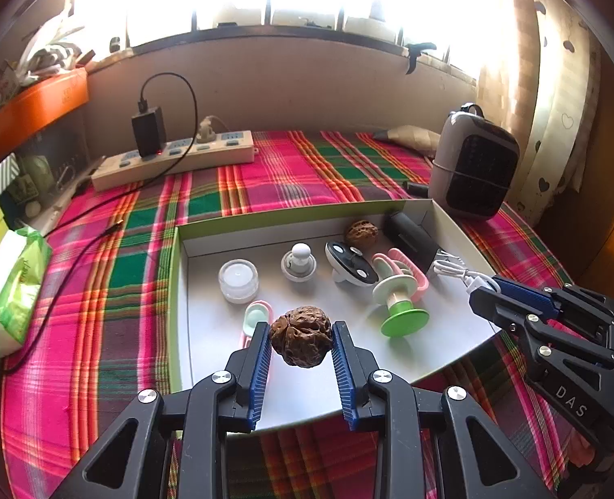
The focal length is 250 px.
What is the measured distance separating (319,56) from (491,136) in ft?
1.137

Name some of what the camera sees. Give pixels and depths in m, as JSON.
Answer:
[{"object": "walnut", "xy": [300, 336], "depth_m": 0.096}, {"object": "tray", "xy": [401, 358], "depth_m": 0.147}]

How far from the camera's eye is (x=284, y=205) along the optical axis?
10.02 inches

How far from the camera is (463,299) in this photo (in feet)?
0.612

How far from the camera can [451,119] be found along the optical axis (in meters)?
0.219

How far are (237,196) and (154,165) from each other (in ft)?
0.475

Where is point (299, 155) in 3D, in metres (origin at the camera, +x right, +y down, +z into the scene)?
(-0.011, -0.142, 0.358)

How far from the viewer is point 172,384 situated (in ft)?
0.295

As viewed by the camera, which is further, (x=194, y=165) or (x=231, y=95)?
(x=231, y=95)

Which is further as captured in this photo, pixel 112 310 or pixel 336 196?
pixel 336 196

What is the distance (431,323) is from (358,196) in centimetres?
16.7

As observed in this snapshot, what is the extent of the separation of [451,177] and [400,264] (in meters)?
0.141

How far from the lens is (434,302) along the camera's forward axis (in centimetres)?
18.2

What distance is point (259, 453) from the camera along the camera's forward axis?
0.100 m

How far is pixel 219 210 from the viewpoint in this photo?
0.241 m

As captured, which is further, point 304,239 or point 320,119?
point 320,119

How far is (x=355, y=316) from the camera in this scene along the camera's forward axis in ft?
0.552

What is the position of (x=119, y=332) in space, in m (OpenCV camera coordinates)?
(-0.136, 0.058, 0.137)
